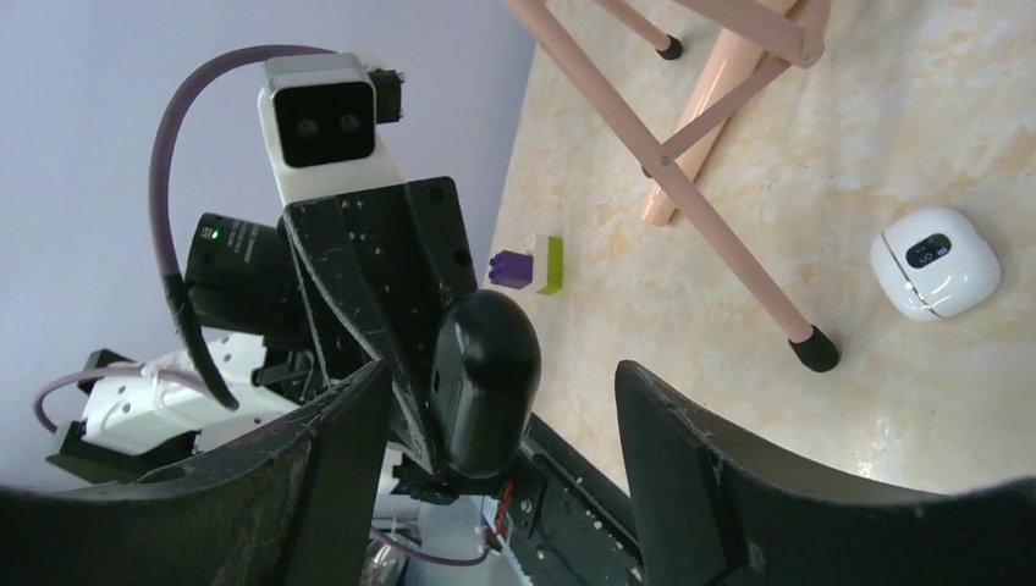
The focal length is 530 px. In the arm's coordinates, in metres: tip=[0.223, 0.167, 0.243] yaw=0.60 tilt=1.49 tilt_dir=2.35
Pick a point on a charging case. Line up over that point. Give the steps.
Charging case: at (933, 256)
Where the gripper would land: (504, 369)
Gap right in the image ≈ 0.032 m
Gap up in the image ≈ 0.081 m
Image right, in the arm's axes = (cos(yaw), sin(yaw)) = (cos(0.60), sin(0.60)) = (0.825, 0.565)
Image up, in the arm's axes = (-sin(yaw), cos(yaw)) = (-0.565, 0.825)
Move = gap right · image right + gap up · image up = 0.032 · (0.825, 0.565) + 0.081 · (-0.565, 0.825) = (-0.019, 0.085) m
Goal = tip + move = (0.223, 0.167) + (-0.019, 0.085) = (0.204, 0.252) m
Distance to move = √((-0.019)² + 0.085²) = 0.087 m
Lined up already (within 0.02 m)? 0.087 ≥ 0.02, so no
